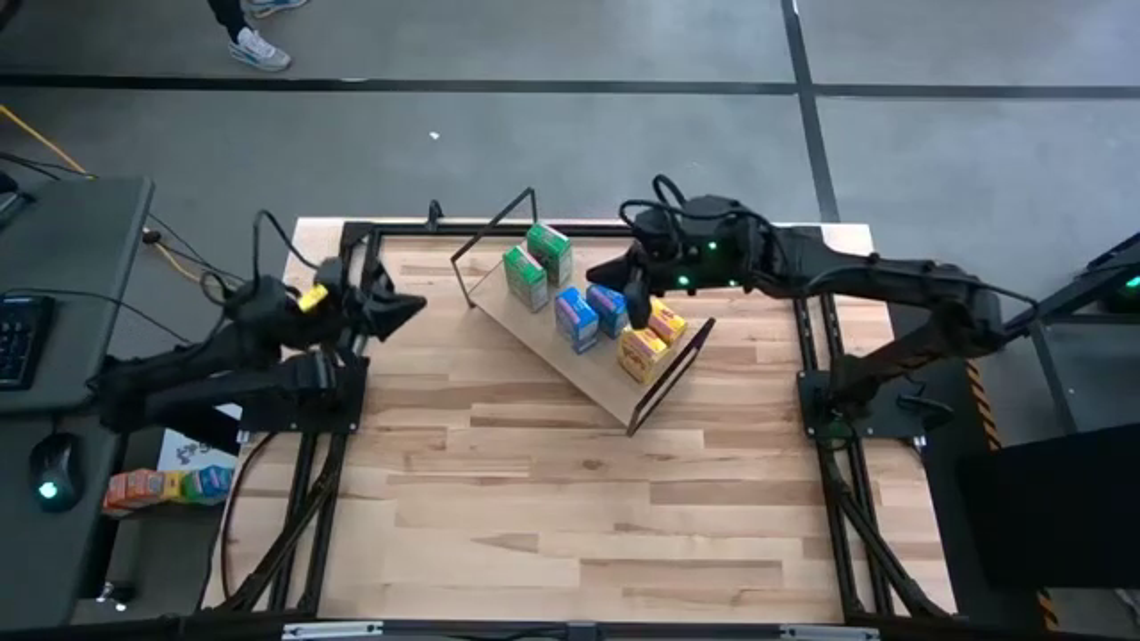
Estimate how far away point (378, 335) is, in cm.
75.2
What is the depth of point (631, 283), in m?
0.68
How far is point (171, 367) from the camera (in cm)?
76.9
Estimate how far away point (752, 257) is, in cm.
65.1
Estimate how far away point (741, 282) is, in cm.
69.2
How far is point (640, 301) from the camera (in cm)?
66.6
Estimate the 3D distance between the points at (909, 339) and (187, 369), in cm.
98.8
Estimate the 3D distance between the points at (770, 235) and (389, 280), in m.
0.54
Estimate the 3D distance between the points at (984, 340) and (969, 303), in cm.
5.3
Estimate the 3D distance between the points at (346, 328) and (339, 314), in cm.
3.8
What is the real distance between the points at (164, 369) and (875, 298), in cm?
92.2
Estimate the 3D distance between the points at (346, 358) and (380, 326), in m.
0.08
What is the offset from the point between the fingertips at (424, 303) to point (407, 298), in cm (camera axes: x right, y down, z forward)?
-2.4, -0.7, 0.1
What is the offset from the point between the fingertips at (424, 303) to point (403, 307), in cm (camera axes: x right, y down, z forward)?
-2.5, 0.5, -1.1
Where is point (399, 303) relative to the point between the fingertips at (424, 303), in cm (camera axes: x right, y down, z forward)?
-3.2, 0.0, -0.7
